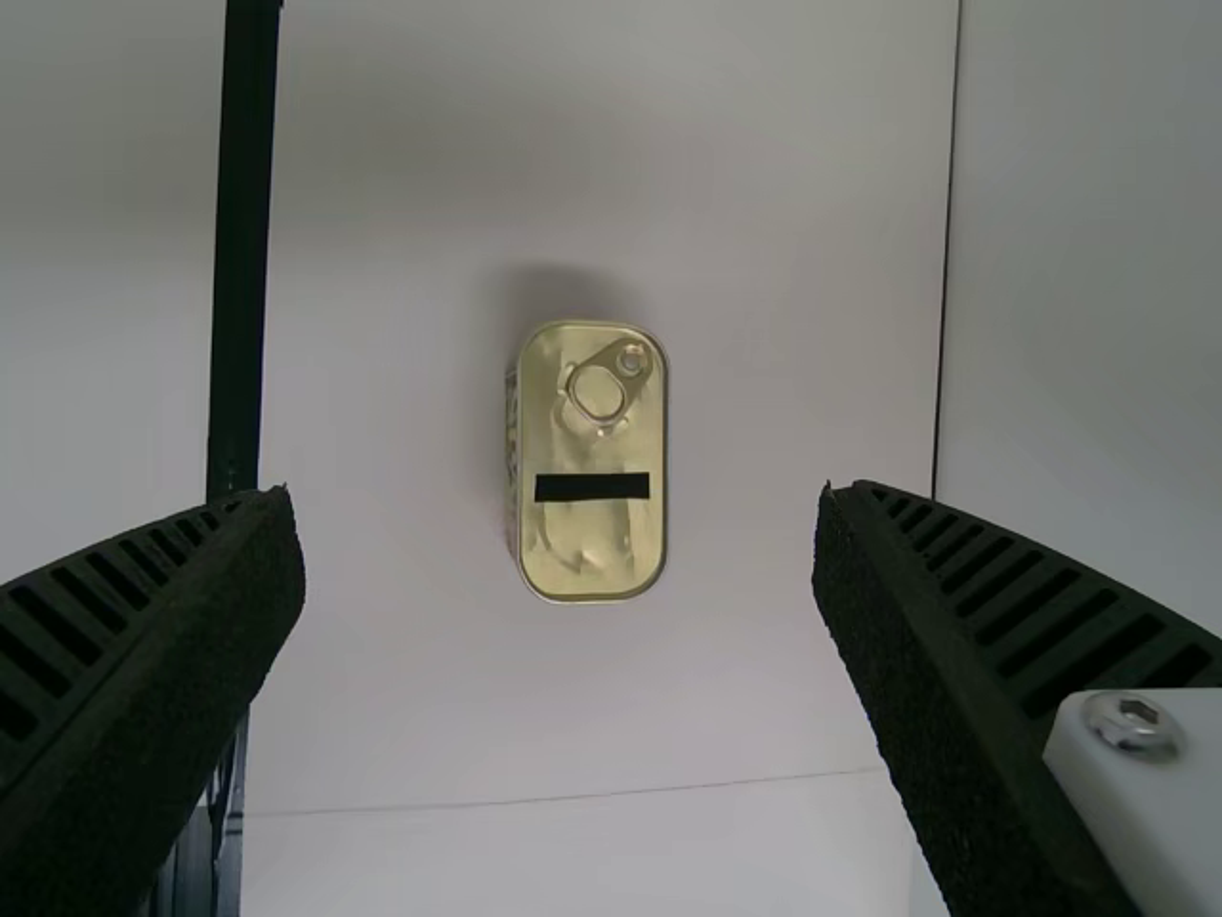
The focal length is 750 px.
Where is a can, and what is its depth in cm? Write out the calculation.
Position in the image: (587, 381)
Opposite edges: (587, 321), (587, 600)
Span in pixels = 600 − 321 = 279 px
Physical span ≈ 10.0 cm
Depth = focal length × physical span ÷ span in pixels = 750 × 10.0 ÷ 279 = 26.9 cm
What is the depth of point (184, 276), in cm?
27.7
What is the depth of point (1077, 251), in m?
0.295
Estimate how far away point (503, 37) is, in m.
0.305
